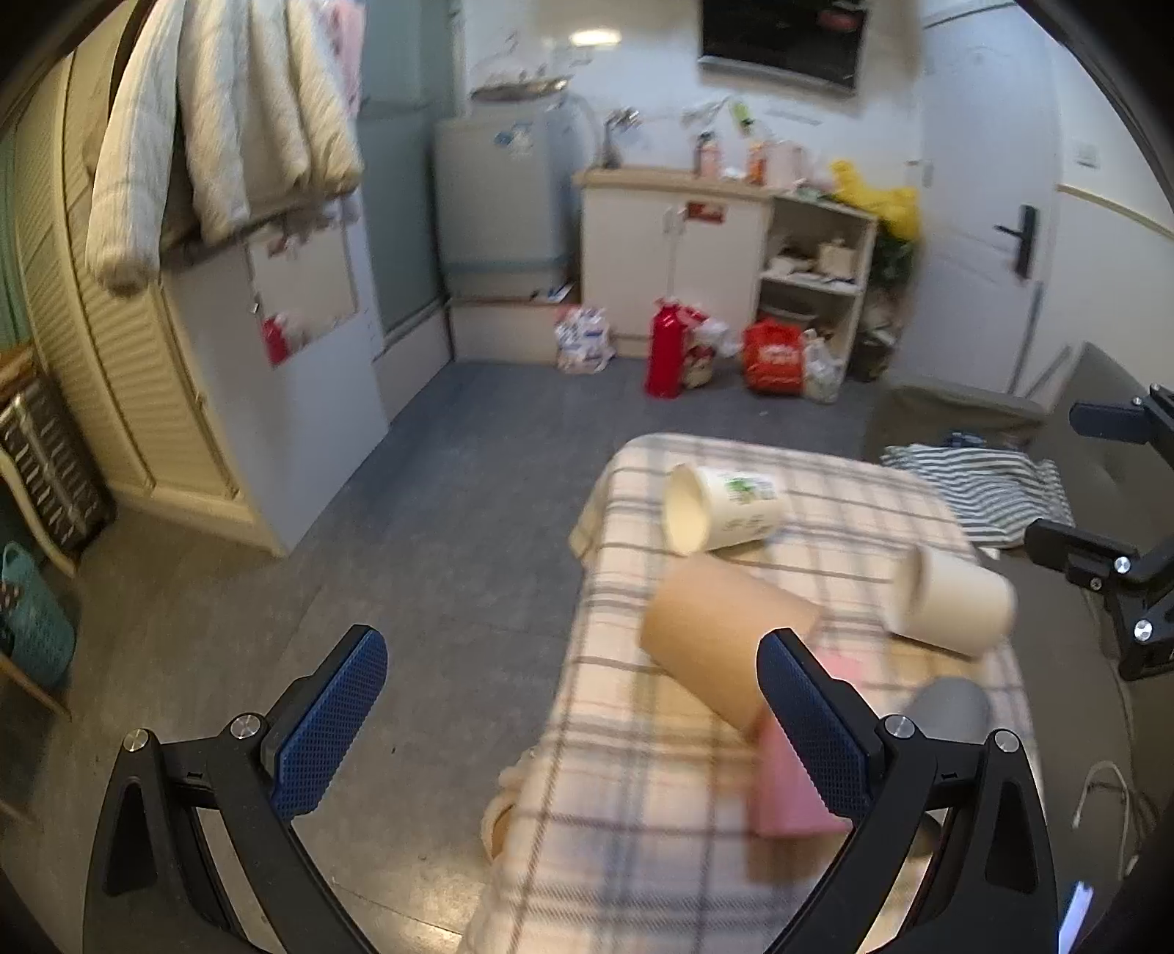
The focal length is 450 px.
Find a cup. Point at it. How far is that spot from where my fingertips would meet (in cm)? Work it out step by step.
Where the fingertips would meet: pixel (568, 620), depth ≈ 13.1 cm
Cup: pixel (715, 508), depth ≈ 30.7 cm
Forward = object depth − fingertip depth = 30.7 − 13.1 = 17.6 cm
Right of the fingertips ≈ 10.3 cm
Down from the fingertips ≈ -3.1 cm
Distance = √(forward² + right² + down²) = √(17.6² + 10.3² + (-3.1)²) = 20.6 cm
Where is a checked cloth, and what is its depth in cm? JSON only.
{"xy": [629, 846], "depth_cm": 18.9}
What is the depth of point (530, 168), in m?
1.306
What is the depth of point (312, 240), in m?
0.893
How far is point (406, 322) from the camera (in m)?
1.535
